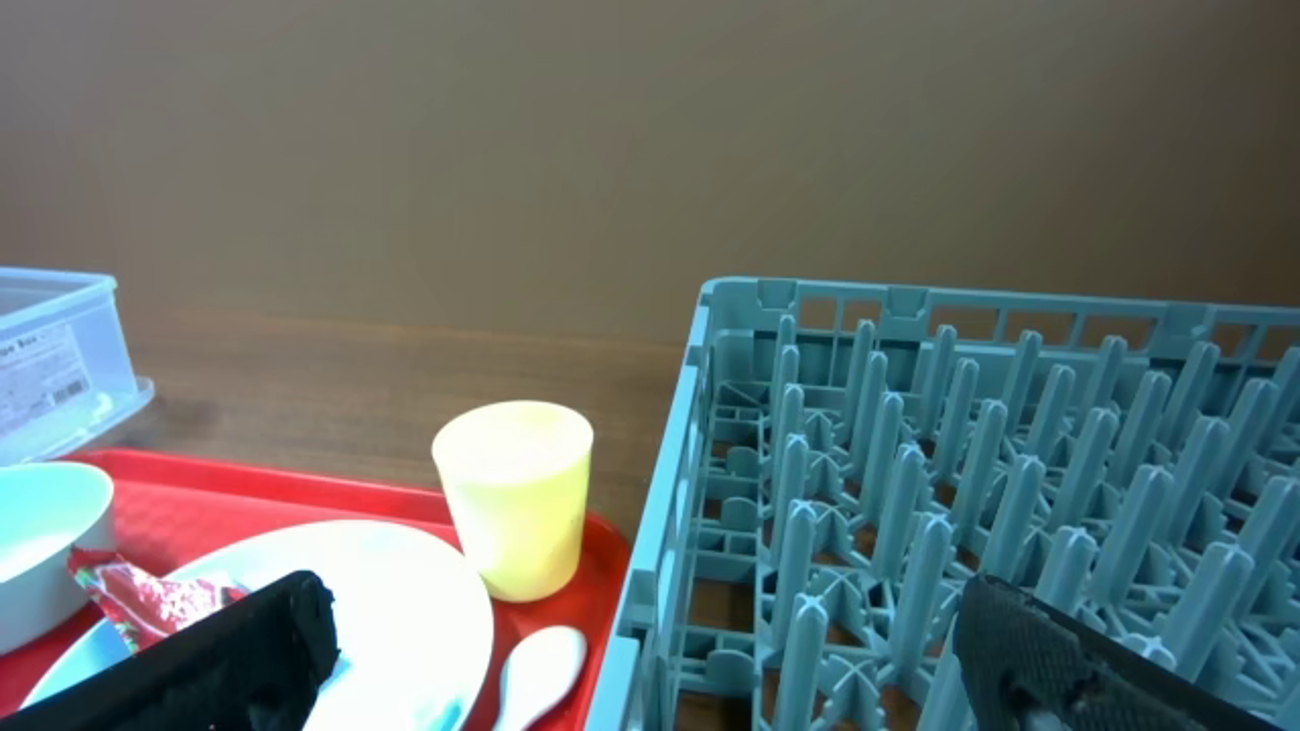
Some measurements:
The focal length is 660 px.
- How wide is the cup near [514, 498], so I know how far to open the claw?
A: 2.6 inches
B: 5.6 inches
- A
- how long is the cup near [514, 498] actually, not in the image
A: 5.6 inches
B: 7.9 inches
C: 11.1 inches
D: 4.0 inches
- D
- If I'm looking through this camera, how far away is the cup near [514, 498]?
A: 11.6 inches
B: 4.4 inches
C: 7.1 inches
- A
